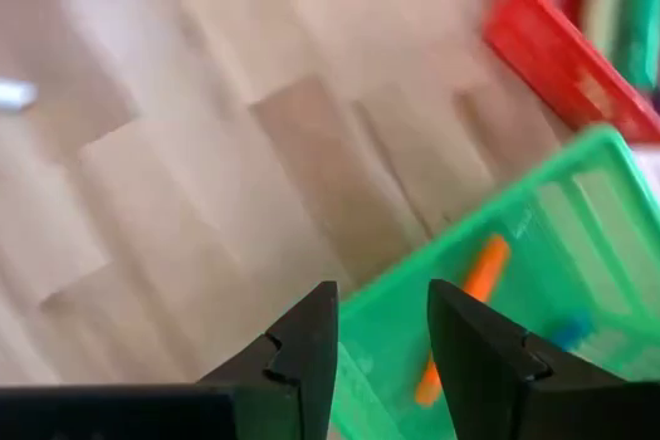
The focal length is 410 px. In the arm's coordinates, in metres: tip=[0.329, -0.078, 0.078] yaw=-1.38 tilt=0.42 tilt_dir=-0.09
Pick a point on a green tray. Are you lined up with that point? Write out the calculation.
Green tray: at (567, 289)
Spot straight below the gripper: (363, 282)
Offset right in the picture ~ 0.119 m
Offset up in the picture ~ -0.011 m
Picture right, in the arm's axes = (cos(yaw), sin(yaw)) = (cos(-1.38), sin(-1.38)) = (0.190, -0.982)
Picture up, in the arm's axes = (-sin(yaw), cos(yaw)) = (0.982, 0.190)
Move = offset right * picture right + offset up * picture up = 0.119 * (0.190, -0.982) + (-0.011) * (0.982, 0.190) = (0.012, -0.119) m
Target = tip + move = (0.329, -0.078) + (0.012, -0.119) = (0.341, -0.197) m
Distance to move = sqrt(0.012**2 + (-0.119)**2) = 0.120 m
Lined up (within 0.02 m)? 0.120 >= 0.02, so no
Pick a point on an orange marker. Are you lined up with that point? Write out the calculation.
Orange marker: at (485, 269)
Spot straight below the gripper: (363, 282)
Offset right in the picture ~ 0.070 m
Offset up in the picture ~ 0.001 m
Picture right, in the arm's axes = (cos(yaw), sin(yaw)) = (cos(-1.38), sin(-1.38)) = (0.190, -0.982)
Picture up, in the arm's axes = (-sin(yaw), cos(yaw)) = (0.982, 0.190)
Move = offset right * picture right + offset up * picture up = 0.070 * (0.190, -0.982) + 0.001 * (0.982, 0.190) = (0.014, -0.069) m
Target = tip + move = (0.329, -0.078) + (0.014, -0.069) = (0.343, -0.147) m
Distance to move = sqrt(0.014**2 + (-0.069)**2) = 0.070 m
Lined up (within 0.02 m)? 0.070 >= 0.02, so no
